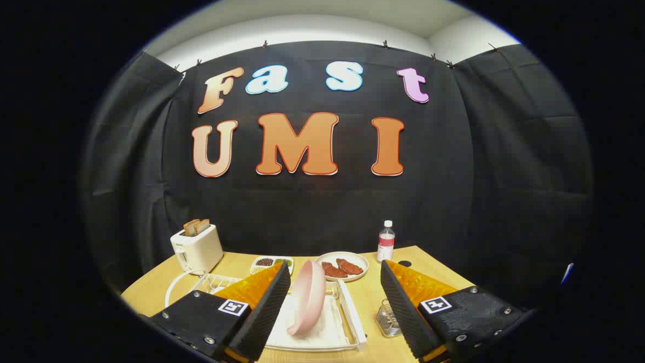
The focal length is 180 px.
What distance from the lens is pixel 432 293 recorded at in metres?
0.069

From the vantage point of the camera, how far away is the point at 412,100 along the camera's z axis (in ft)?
2.437

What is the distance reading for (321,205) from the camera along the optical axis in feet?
2.488

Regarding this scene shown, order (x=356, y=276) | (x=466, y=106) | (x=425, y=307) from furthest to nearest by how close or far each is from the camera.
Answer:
(x=466, y=106), (x=356, y=276), (x=425, y=307)

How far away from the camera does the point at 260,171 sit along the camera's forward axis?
747 millimetres

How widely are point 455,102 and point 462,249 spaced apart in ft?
3.185

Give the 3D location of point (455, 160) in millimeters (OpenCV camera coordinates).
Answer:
(674, -135, 721)

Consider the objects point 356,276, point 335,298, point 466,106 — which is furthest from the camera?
point 466,106

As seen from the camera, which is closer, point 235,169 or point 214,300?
point 214,300

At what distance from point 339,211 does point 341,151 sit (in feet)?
0.972

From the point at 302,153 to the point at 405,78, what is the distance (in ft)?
2.401

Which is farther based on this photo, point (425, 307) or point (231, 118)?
point (231, 118)

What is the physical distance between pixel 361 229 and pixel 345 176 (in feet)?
0.924

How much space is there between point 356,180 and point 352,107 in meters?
0.384

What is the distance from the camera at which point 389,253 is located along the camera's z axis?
1.865ft

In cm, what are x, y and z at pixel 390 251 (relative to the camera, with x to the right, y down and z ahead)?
(24.7, 29.1, 56.9)

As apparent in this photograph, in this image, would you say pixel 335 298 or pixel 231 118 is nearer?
pixel 335 298

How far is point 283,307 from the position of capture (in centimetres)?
33.3

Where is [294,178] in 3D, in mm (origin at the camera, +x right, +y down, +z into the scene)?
(-120, -15, 753)

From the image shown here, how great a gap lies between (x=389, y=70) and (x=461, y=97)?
0.457 m

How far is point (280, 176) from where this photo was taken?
2.466 ft

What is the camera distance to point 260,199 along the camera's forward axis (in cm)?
75.3

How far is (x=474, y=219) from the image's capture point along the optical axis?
0.661 meters
